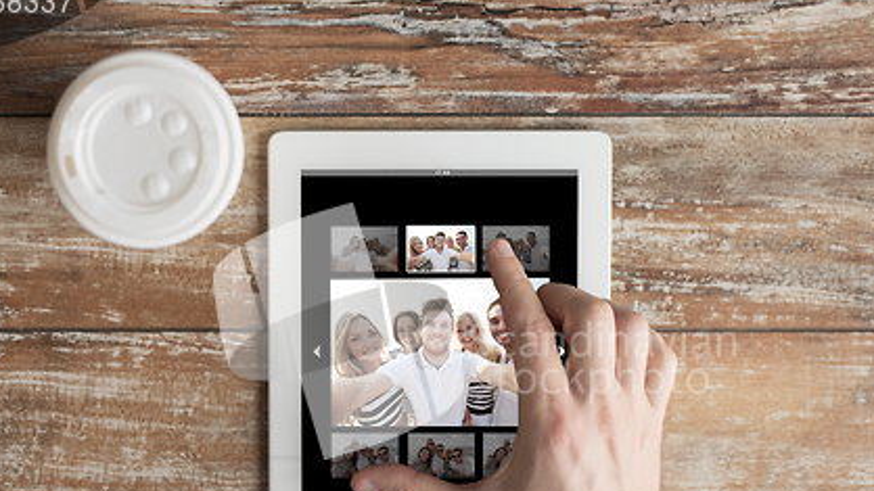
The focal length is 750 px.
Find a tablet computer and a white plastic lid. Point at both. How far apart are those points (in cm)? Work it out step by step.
Tablet computer: pixel (398, 312), depth: about 39.8 cm
White plastic lid: pixel (145, 149), depth: about 36.2 cm
Offset across the image: about 14.1 cm
Depth offset = 39.8 - 36.2 = 3.6 cm
Distance = sqrt(offset across the image^2 + depth offset^2) = sqrt(14.1^2 + 3.6^2) = 14.6 cm
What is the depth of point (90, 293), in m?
0.41
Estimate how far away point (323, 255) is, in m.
0.40
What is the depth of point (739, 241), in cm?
40.9
